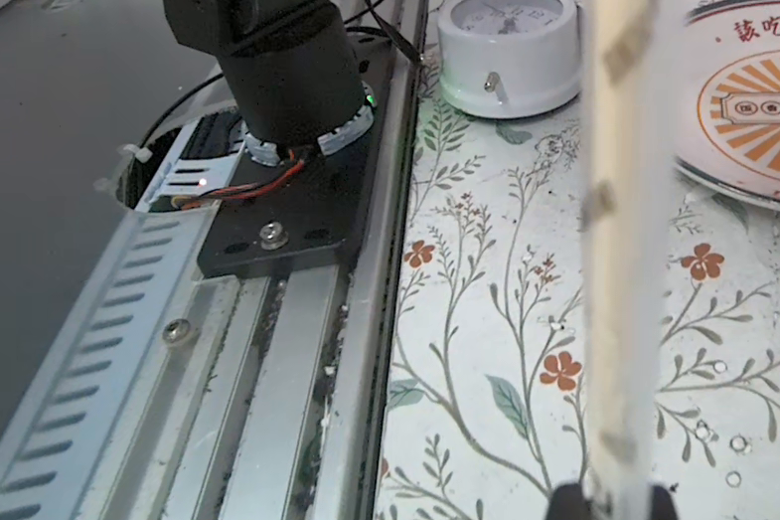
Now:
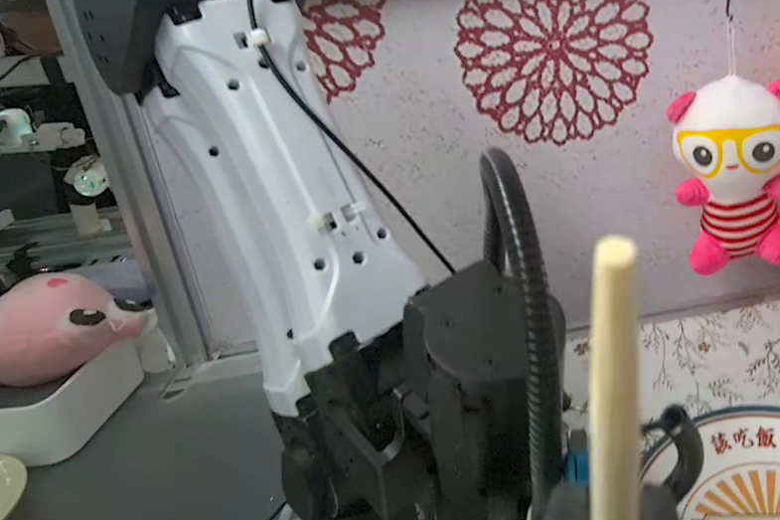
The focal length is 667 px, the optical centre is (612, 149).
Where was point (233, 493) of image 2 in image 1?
[132, 87]
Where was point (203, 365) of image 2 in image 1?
out of view
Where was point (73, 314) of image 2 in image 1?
out of view
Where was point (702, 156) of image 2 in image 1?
out of view
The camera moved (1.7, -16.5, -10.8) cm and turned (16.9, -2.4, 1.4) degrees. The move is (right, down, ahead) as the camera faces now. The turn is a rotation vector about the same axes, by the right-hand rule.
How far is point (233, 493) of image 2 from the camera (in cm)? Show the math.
Same point in image 1: (132, 87)
Lens distortion: small, but non-square pixels can throw off triangulation
Estimated depth ~ 55.2 cm
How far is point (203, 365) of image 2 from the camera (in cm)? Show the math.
Same point in image 1: out of view, so can't triangulate
Estimated depth ~ 71.7 cm
